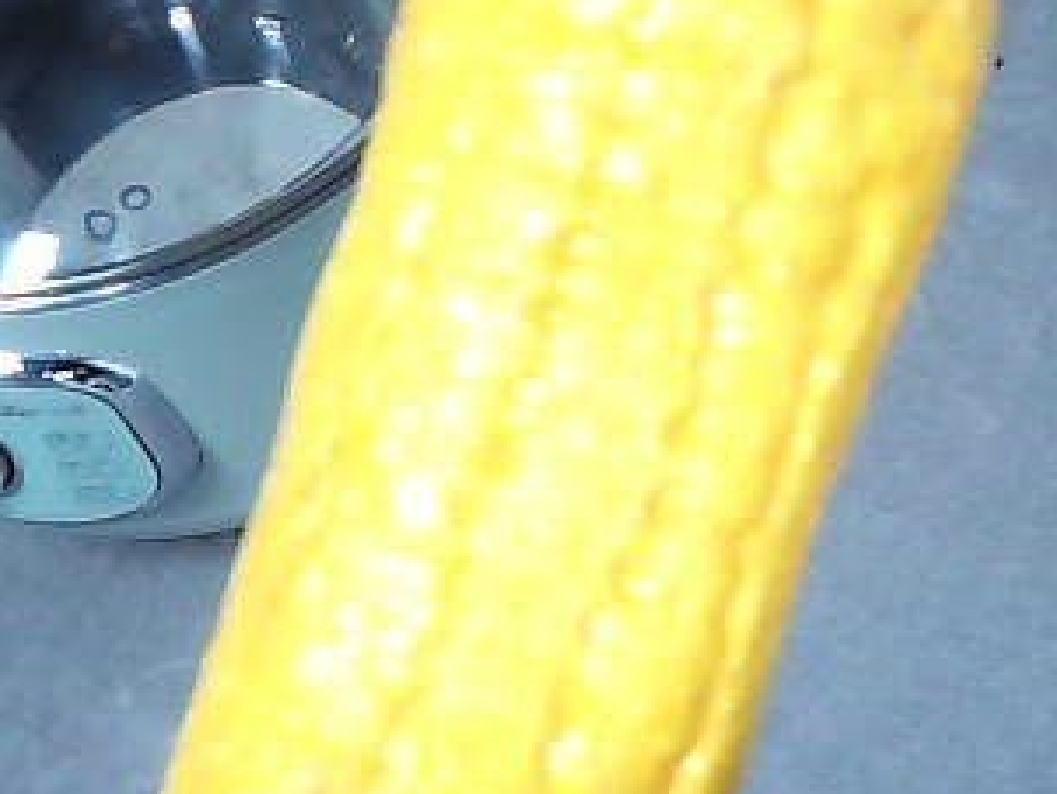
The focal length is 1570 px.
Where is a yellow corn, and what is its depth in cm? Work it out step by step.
Pixel: (635, 337)
Endpoints: (293, 379), (815, 538)
Span in pixels = √((815 - 293)² + (538 - 379)²) = 546 px
True span ≈ 3.5 cm
Depth = focal length × true span / span in pixels = 1570 × 3.5 / 546 = 10.1 cm
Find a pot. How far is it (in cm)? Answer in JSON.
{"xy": [19, 421], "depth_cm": 39.9}
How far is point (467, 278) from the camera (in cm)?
9.5
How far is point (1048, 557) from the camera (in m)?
0.44
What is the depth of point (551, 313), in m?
0.09
